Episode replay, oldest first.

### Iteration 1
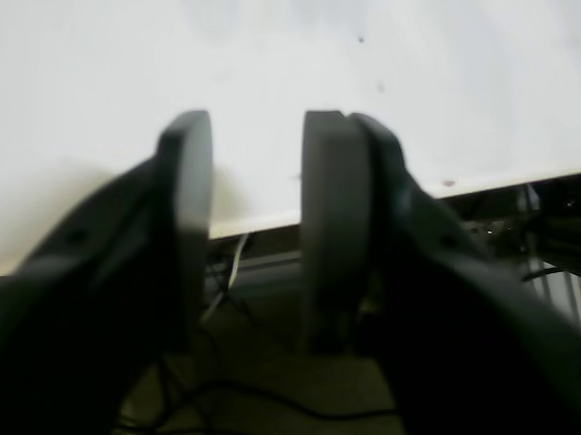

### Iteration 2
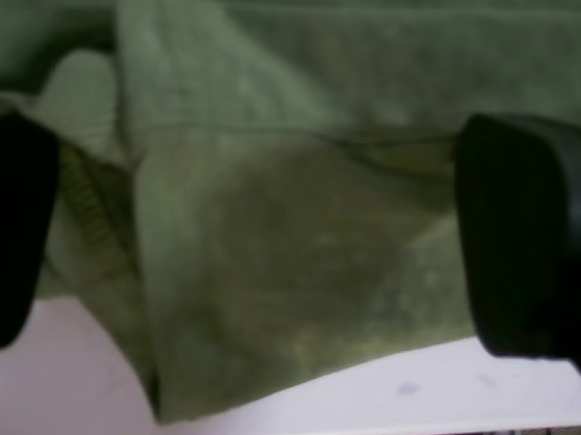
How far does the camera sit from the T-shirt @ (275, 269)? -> 0.114 meters.
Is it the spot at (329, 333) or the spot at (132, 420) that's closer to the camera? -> The spot at (329, 333).
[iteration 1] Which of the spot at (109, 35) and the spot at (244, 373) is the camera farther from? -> The spot at (244, 373).
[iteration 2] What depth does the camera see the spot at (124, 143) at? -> 0.104 meters.
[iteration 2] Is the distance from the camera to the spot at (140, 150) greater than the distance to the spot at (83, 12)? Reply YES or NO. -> NO.
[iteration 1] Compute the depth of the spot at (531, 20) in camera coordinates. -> 0.134 meters.
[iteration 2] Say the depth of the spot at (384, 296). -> 0.117 meters.
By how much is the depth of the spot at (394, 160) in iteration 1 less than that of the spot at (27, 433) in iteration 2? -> 0.052 meters.
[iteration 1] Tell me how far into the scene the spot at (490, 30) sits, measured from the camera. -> 0.136 meters.
